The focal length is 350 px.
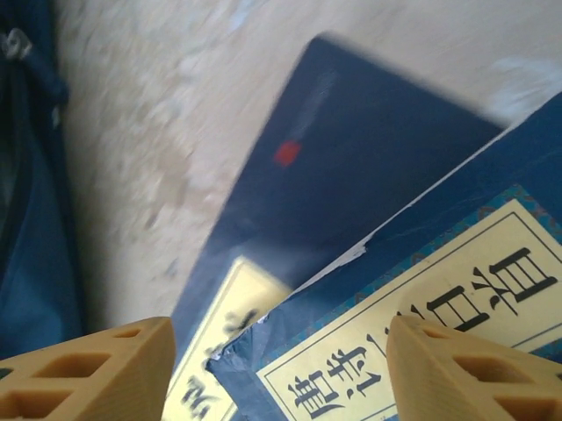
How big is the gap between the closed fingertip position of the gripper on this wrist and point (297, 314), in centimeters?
1.4

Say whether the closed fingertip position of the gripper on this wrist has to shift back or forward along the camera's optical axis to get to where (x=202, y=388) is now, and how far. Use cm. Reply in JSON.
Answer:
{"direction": "forward", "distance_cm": 4.4}

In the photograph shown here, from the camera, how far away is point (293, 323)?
0.108m

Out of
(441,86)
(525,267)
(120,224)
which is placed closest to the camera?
(525,267)

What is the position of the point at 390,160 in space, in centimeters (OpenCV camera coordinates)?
(3.2, -1.4, 9.8)

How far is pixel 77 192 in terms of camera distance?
0.676ft

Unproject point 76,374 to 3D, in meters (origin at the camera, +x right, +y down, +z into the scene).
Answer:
(-0.043, 0.036, 0.074)

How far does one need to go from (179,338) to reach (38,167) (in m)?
0.114

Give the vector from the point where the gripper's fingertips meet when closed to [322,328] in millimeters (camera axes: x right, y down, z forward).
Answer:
(12, 2, 10)

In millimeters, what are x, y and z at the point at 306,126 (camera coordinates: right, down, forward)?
(8, -25, 107)

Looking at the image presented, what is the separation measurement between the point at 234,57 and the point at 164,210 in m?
0.078

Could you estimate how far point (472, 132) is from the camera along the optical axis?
0.091m

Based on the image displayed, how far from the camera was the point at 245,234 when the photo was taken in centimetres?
12.0

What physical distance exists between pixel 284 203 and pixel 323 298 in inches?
1.25

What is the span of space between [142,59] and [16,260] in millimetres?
113

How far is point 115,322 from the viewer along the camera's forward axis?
19.1 cm

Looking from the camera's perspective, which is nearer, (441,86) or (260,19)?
(441,86)

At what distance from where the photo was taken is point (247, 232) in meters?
0.120

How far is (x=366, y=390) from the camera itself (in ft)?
0.325

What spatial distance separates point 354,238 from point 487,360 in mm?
45

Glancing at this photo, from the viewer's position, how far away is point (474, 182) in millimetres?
84

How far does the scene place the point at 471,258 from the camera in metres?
0.085

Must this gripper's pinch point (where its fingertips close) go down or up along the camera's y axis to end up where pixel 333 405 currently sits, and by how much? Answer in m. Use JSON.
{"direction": "down", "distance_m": 0.026}

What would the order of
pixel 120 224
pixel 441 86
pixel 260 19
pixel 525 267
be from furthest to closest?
pixel 120 224 > pixel 260 19 > pixel 441 86 > pixel 525 267

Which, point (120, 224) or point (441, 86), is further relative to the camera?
point (120, 224)

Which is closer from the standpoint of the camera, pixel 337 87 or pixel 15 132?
pixel 337 87
